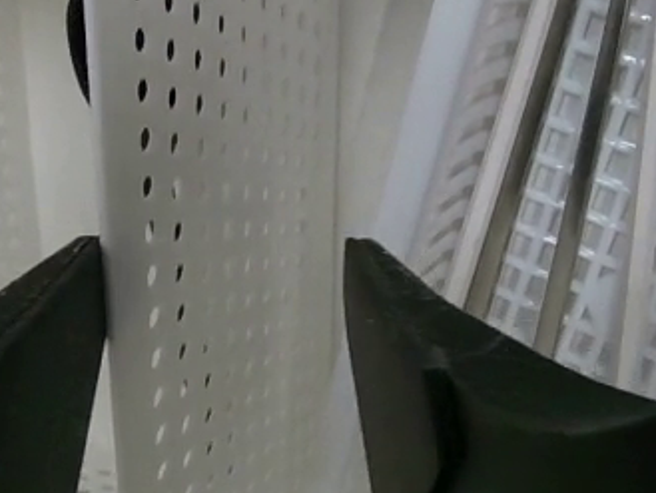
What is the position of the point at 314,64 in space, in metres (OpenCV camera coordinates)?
(-0.004, -0.047, 0.198)

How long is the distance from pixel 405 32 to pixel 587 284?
78 mm

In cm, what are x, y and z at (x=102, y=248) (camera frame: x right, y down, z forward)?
(-4.0, 0.0, 13.7)

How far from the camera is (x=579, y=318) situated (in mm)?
207

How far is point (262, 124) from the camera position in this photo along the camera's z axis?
0.590ft

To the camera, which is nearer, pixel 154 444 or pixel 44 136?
pixel 154 444

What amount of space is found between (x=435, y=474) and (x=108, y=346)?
0.289 ft

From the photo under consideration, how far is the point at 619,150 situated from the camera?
0.188m

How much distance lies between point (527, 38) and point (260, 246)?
80 mm

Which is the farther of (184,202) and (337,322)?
(337,322)

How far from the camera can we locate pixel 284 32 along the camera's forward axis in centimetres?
18.1

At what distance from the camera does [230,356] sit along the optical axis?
18.8 cm

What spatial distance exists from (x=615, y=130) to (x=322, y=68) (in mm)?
72

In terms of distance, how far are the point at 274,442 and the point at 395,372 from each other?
0.133 metres

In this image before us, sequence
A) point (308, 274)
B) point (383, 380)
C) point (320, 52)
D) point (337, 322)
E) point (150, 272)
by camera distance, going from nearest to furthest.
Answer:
point (383, 380) < point (150, 272) < point (320, 52) < point (308, 274) < point (337, 322)

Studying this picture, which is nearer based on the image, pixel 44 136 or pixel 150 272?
pixel 150 272

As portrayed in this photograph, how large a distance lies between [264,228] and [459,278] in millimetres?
56

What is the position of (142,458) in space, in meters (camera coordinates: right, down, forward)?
(-0.038, 0.043, 0.161)

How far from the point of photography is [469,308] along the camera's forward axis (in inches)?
8.57

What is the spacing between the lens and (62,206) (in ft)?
0.888

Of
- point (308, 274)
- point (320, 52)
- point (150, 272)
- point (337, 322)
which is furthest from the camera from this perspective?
point (337, 322)

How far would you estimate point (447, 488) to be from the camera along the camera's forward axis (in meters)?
0.070

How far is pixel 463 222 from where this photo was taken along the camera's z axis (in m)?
0.206
